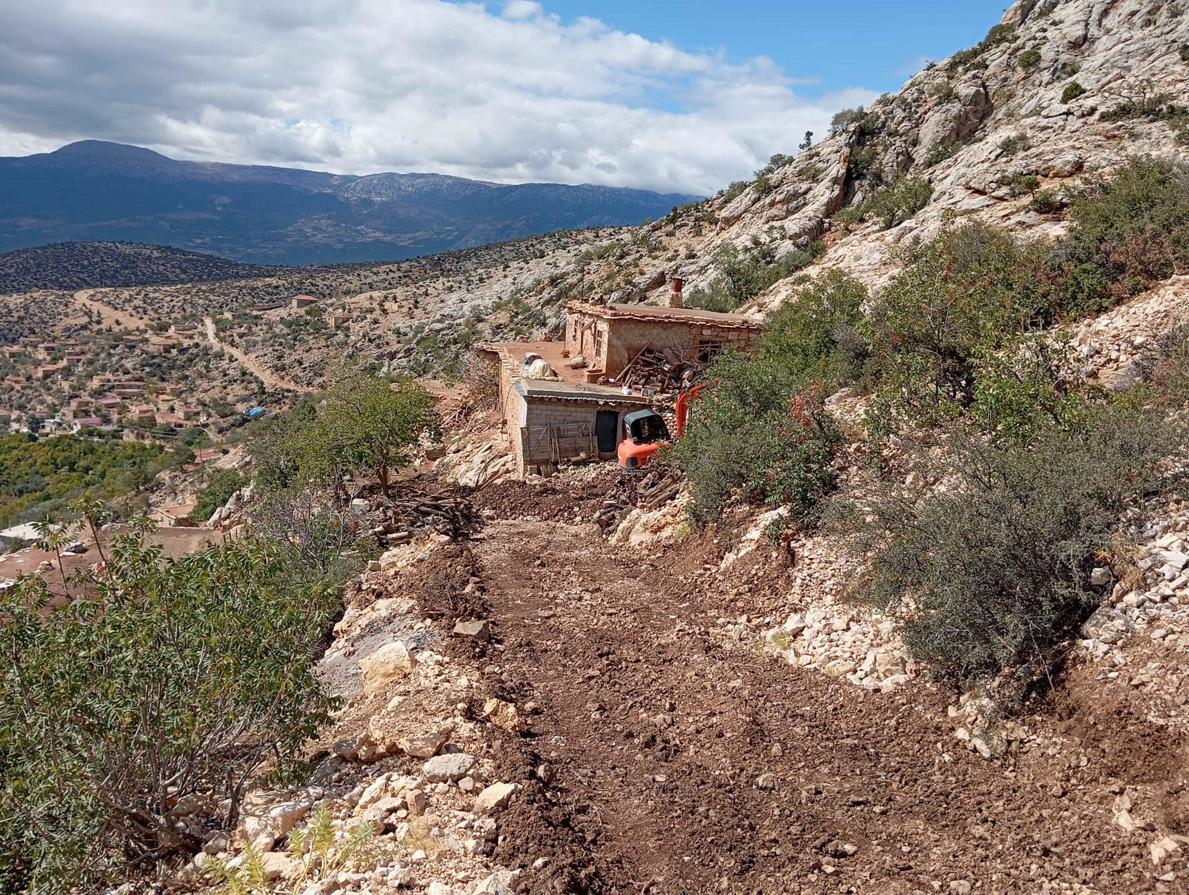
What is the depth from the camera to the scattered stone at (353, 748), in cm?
620.7
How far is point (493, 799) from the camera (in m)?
5.26
